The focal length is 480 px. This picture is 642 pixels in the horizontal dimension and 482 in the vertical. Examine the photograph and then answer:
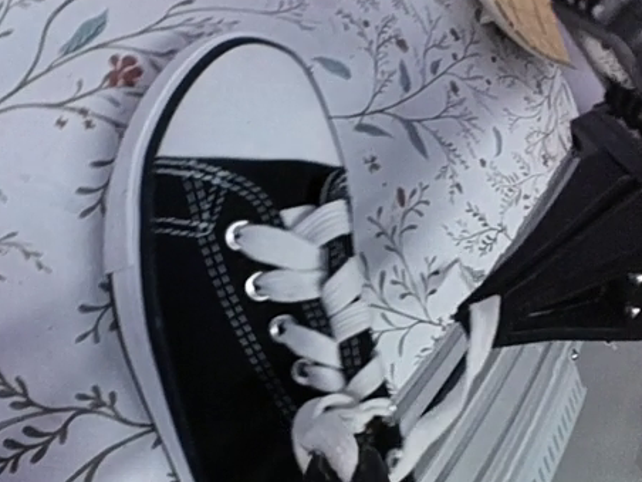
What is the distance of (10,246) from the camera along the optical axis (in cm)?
13.3

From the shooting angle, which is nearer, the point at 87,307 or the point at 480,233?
the point at 87,307

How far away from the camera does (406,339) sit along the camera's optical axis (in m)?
0.241

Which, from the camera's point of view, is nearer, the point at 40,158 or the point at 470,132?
the point at 40,158

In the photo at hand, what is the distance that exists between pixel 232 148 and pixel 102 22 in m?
0.083

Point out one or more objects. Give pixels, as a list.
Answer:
- white lace (320, 431)

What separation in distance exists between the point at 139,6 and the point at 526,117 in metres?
0.347

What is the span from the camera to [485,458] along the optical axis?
0.265m

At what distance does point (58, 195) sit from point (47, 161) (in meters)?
0.012

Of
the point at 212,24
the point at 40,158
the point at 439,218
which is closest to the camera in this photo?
the point at 40,158

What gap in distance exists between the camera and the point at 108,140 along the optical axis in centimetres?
16.0

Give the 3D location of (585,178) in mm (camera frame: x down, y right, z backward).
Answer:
(-22, 93, -152)

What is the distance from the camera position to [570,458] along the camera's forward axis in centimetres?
34.1

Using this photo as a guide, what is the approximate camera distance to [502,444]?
27.9 cm

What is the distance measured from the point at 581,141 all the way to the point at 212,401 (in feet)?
0.536

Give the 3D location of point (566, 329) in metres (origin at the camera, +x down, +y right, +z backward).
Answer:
(0.034, 0.091, -0.163)

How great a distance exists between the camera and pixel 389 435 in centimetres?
13.7

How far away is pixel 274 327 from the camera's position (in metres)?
0.151
